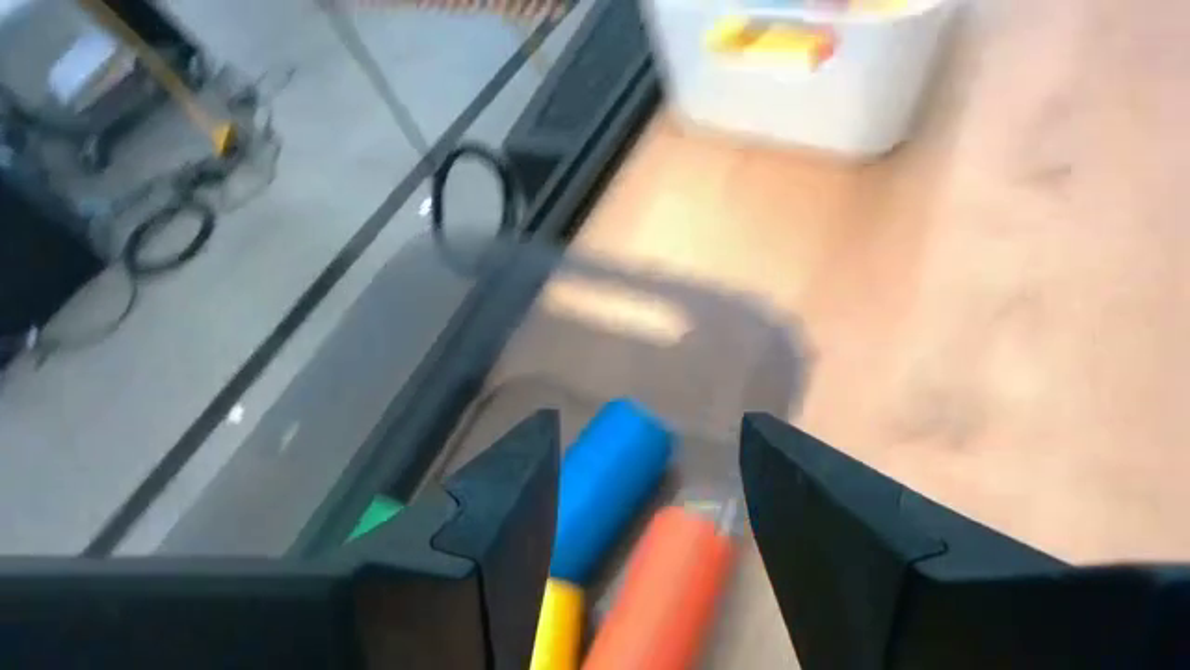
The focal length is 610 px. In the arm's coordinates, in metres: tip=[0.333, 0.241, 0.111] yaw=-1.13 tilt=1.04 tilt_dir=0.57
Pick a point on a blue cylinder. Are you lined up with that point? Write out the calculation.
Blue cylinder: at (618, 456)
Where the gripper would land if lowered vertically: (694, 586)
Gap right in the image ≈ -0.021 m
Gap up in the image ≈ 0.041 m
Image right, in the arm's axes = (cos(yaw), sin(yaw)) = (cos(-1.13), sin(-1.13)) = (0.427, -0.904)
Image up, in the arm's axes = (-sin(yaw), cos(yaw)) = (0.904, 0.427)
Move = gap right × image right + gap up × image up = -0.021 × (0.427, -0.904) + 0.041 × (0.904, 0.427) = (0.028, 0.036) m
Goal = tip + move = (0.333, 0.241) + (0.028, 0.036) = (0.361, 0.277) m
Distance to move = √(0.028² + 0.036²) = 0.046 m
Lined up (within 0.02 m)? 0.046 ≥ 0.02, so no
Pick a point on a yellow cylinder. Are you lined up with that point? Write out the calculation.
Yellow cylinder: at (560, 622)
Where the gripper would land if lowered vertically: (694, 586)
Gap right in the image ≈ -0.040 m
Gap up in the image ≈ -0.008 m
Image right, in the arm's axes = (cos(yaw), sin(yaw)) = (cos(-1.13), sin(-1.13)) = (0.427, -0.904)
Image up, in the arm's axes = (-sin(yaw), cos(yaw)) = (0.904, 0.427)
Move = gap right × image right + gap up × image up = -0.040 × (0.427, -0.904) + (-0.008) × (0.904, 0.427) = (-0.024, 0.033) m
Goal = tip + move = (0.333, 0.241) + (-0.024, 0.033) = (0.309, 0.274) m
Distance to move = √((-0.024)² + 0.033²) = 0.041 m
Lined up (within 0.02 m)? 0.041 ≥ 0.02, so no
